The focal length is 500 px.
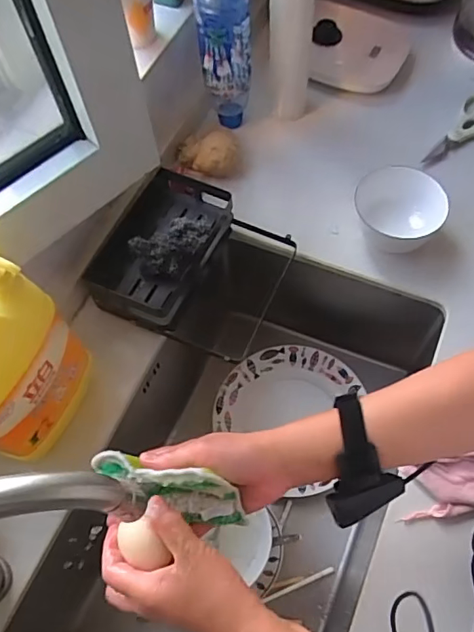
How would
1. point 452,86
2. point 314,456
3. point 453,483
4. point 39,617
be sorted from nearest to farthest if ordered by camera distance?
point 314,456
point 453,483
point 39,617
point 452,86

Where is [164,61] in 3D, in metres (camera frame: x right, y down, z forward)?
(-0.100, -0.358, 0.800)

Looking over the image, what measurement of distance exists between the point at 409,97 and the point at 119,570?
85.9 centimetres

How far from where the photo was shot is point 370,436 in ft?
1.343

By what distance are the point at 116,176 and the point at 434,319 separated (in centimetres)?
47.1

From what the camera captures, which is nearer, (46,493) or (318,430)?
(46,493)

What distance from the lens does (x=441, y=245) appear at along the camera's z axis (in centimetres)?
71.4

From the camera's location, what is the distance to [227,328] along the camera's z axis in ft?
3.050

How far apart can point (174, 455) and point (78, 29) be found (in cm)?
38.2

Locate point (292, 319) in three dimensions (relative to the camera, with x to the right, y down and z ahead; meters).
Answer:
(0.101, 0.014, 0.891)

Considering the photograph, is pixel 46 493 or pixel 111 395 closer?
pixel 46 493

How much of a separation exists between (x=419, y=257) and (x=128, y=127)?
409 millimetres

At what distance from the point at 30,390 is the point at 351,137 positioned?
0.677 meters

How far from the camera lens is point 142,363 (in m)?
0.679

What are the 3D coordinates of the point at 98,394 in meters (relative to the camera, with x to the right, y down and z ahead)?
(-0.186, 0.113, 0.691)

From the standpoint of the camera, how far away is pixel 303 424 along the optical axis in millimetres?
425

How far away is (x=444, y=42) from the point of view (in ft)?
2.992

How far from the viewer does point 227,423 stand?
80.6 cm

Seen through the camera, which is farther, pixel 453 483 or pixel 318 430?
pixel 453 483

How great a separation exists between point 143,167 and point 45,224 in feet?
0.425

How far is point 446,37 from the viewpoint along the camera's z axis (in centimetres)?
91.9

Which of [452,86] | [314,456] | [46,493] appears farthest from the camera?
[452,86]

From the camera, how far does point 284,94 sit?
97.9 centimetres
